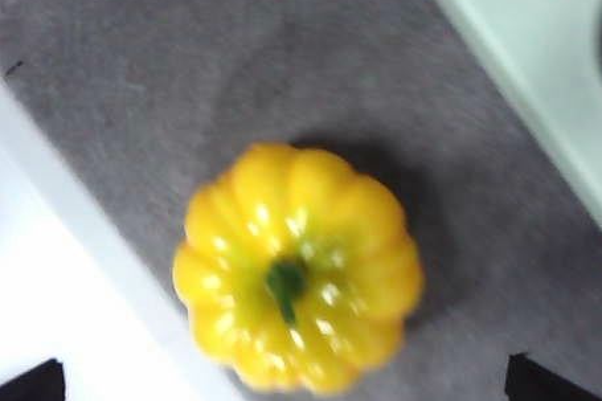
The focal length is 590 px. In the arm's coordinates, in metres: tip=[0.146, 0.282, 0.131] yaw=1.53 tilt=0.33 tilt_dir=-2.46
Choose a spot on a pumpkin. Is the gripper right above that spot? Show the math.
Pumpkin: at (299, 267)
Where the gripper would land: (327, 312)
Gap right in the picture ≈ -0.009 m
Gap up in the picture ≈ 0.013 m
Picture right, in the arm's axes = (cos(yaw), sin(yaw)) = (cos(1.53), sin(1.53)) = (0.041, 0.999)
Picture up, in the arm's axes = (-sin(yaw), cos(yaw)) = (-0.999, 0.041)
Move = gap right · picture right + gap up · picture up = -0.009 · (0.041, 0.999) + 0.013 · (-0.999, 0.041) = (-0.013, -0.008) m
New position = tip + move = (0.146, 0.282) + (-0.013, -0.008) = (0.133, 0.274) m
Distance to move = √((-0.013)² + (-0.008)²) = 0.015 m
Lined up (within 0.02 m)? 0.015 < 0.02, so yes
